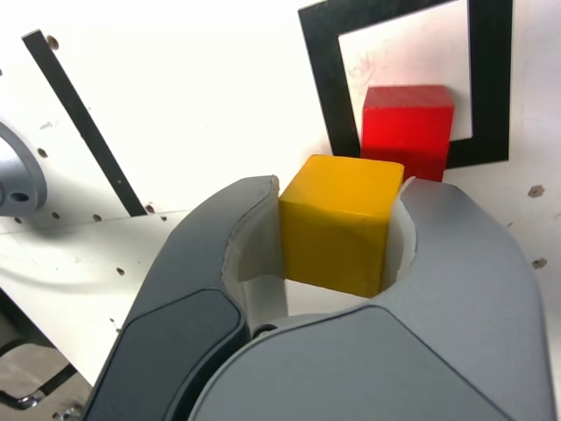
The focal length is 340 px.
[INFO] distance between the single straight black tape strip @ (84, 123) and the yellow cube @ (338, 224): 237 mm
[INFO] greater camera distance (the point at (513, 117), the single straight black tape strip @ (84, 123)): The single straight black tape strip @ (84, 123)
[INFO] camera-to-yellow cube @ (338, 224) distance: 111 mm
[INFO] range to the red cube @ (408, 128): 160 mm
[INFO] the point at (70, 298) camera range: 415 mm
